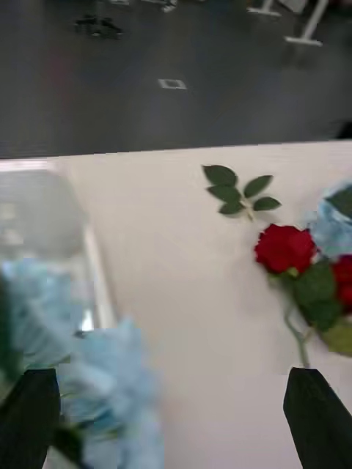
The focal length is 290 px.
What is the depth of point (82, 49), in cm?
241.5
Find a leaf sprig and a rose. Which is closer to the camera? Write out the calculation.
Leaf sprig: at (224, 183), depth ≈ 50.0 cm
Rose: at (276, 250), depth ≈ 37.1 cm
Compare the depths: 37.1 < 50.0
Answer: rose
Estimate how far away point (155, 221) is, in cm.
42.5
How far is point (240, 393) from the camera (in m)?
0.301
